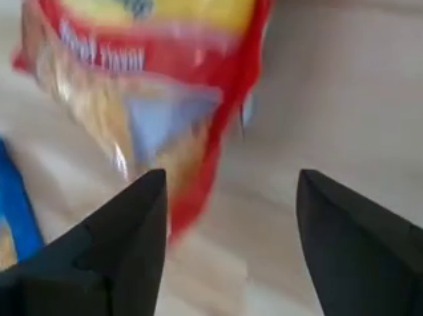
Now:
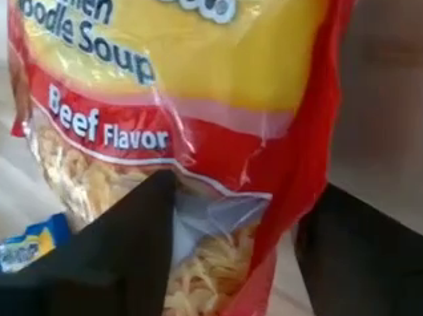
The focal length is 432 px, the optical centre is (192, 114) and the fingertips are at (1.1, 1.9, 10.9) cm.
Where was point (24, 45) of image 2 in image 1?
out of view
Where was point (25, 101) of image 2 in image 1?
[36, 35]
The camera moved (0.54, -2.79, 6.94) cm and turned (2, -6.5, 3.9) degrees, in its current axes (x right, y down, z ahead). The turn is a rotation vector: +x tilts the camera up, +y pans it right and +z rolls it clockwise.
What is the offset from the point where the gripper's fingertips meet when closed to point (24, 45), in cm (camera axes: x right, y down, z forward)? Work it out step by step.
In image 1: out of view, so can't triangulate
Depth ≈ 12.1 cm
Right of the camera = (x - centre x) × depth / focal length = (24 - 192) × 12.1 / 432 = -4.7 cm
Down from the camera = (y - centre y) × depth / focal length = (45 - 114) × 12.1 / 432 = -1.9 cm
Offset = (right, down, depth) - fingertips = (-4.7, -1.9, 12.1) - (1.1, 1.9, 10.9) = (-5.8, -3.8, 1.2) cm
Is that point where the fingertips would close? no
